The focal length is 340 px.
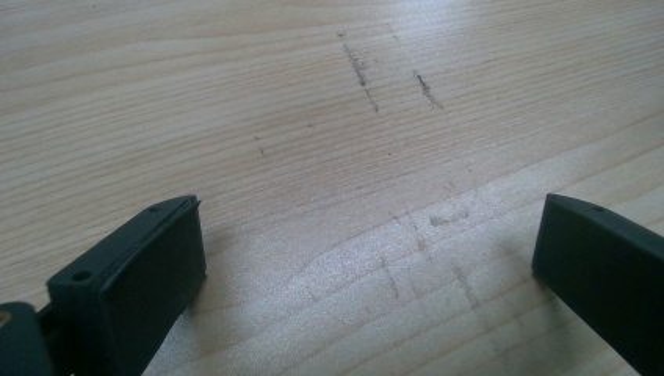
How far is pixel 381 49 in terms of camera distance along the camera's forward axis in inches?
5.28

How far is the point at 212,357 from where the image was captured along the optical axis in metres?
0.087

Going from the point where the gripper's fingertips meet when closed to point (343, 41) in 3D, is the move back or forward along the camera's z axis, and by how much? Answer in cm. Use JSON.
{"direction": "forward", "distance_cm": 2.4}

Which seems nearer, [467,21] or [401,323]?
[401,323]

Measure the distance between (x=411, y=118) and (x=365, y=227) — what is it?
0.145 ft

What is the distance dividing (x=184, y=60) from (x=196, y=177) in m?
0.054

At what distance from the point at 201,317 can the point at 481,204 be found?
88 millimetres

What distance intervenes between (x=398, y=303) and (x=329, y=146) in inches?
2.12

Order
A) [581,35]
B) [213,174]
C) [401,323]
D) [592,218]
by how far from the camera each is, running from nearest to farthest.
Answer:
[592,218] → [401,323] → [213,174] → [581,35]

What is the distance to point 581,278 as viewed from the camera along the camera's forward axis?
72 millimetres

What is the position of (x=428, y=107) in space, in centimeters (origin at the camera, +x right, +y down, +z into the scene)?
(3.5, -2.9, 12.1)

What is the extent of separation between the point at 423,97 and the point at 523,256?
0.063 metres

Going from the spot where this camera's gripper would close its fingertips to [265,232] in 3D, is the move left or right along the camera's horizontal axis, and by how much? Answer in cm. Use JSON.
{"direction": "left", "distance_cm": 3.0}

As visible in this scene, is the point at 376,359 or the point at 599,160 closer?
the point at 376,359

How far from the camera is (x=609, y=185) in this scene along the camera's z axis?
0.353 feet

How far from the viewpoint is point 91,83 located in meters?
0.128

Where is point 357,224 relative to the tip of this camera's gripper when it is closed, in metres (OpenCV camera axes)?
(-0.003, 0.005, -0.010)

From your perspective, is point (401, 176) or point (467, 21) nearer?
point (401, 176)

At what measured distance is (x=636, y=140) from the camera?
4.53 inches

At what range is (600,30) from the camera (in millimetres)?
138

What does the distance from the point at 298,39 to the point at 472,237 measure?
3.92 inches

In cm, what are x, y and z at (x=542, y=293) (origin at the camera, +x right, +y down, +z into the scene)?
(5.9, 3.0, 9.3)

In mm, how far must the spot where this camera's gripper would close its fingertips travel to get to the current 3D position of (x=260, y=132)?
44

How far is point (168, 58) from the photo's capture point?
0.435 ft

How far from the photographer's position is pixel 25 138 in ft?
0.383

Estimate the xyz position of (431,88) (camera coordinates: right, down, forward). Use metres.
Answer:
(0.037, -0.036, 0.125)

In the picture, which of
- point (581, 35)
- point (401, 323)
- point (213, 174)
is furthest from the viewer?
point (581, 35)
